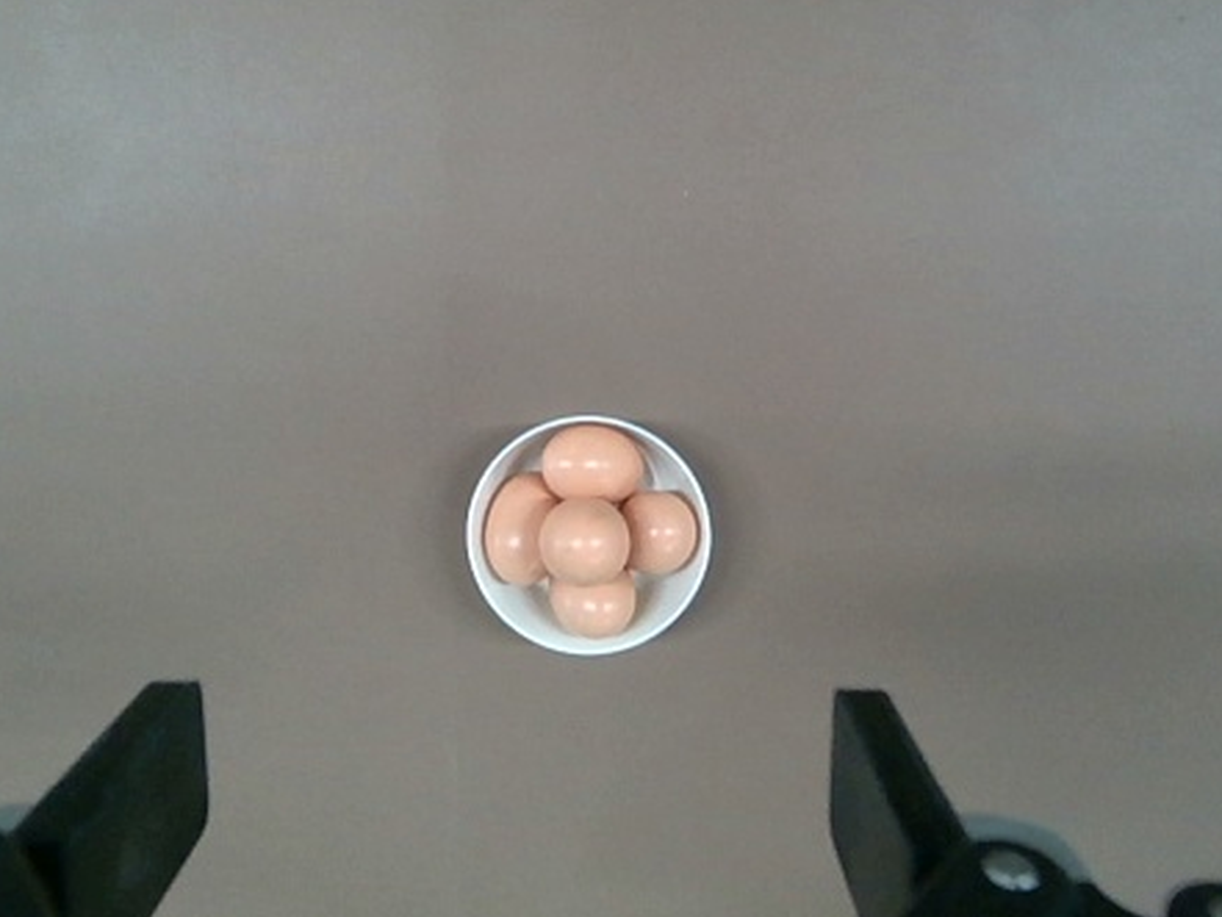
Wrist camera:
Question: If a camera held a short fixed distance away must tile images to capture a whole object, which of the egg at x=586, y=538 or the white bowl at x=666, y=594 would need more tiles?
Answer: The white bowl.

Question: If held right in front of the wrist camera, which would block more of the view, the egg at x=586, y=538 or the white bowl at x=666, y=594?
Answer: The white bowl.

